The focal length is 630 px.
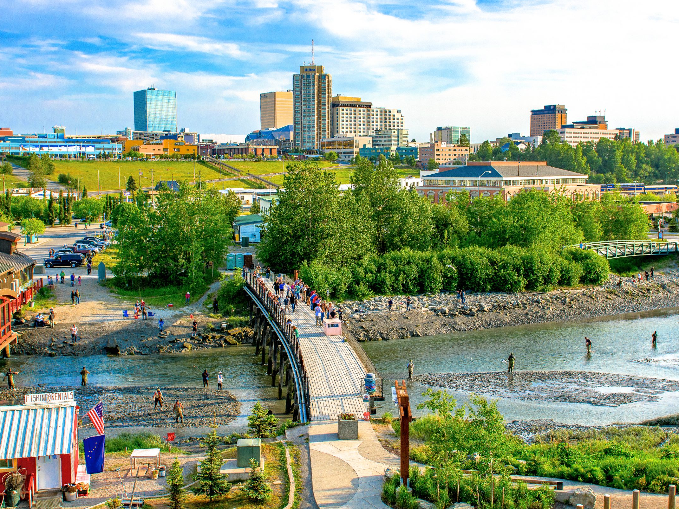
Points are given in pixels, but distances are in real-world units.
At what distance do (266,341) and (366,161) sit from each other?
28841 millimetres

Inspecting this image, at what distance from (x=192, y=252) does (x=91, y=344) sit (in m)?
13.2

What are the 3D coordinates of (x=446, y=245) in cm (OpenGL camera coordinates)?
(977, 80, -5776)

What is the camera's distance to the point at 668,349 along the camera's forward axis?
38347 mm

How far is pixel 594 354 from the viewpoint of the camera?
123 ft

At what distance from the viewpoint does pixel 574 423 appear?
25.8 metres

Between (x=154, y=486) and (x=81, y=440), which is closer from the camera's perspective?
(x=154, y=486)

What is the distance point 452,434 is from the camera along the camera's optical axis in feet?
49.9

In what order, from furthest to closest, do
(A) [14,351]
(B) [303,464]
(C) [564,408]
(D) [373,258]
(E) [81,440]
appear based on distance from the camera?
1. (D) [373,258]
2. (A) [14,351]
3. (C) [564,408]
4. (E) [81,440]
5. (B) [303,464]

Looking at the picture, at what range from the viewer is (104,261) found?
185 feet

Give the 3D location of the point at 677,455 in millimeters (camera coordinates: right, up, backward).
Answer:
(10391, -6195, -19415)

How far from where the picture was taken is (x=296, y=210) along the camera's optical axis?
49.3 meters

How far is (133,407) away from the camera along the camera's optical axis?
28411mm

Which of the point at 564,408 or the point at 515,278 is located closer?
the point at 564,408

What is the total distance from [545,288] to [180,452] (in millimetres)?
39792

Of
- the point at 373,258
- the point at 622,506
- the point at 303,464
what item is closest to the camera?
the point at 622,506

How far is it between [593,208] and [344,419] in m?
56.1

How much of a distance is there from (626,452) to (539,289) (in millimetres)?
34743

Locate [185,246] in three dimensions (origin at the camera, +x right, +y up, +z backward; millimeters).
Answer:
(-12194, 664, -49700)

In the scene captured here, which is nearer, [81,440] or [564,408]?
[81,440]

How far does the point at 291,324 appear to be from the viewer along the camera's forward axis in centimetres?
3126

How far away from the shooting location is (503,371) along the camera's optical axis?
111 feet

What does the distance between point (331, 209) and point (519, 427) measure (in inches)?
1085
